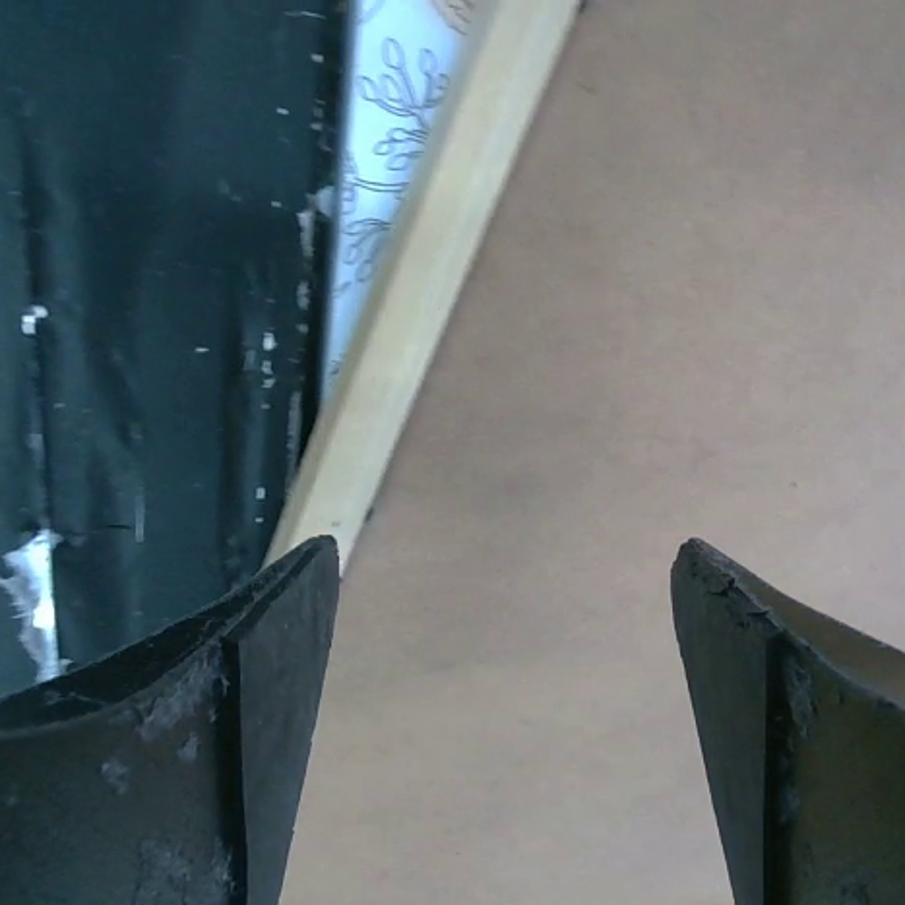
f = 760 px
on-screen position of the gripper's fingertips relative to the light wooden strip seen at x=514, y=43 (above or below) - Below.
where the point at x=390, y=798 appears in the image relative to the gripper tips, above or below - Below.
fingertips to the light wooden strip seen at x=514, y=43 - 4.9 inches.
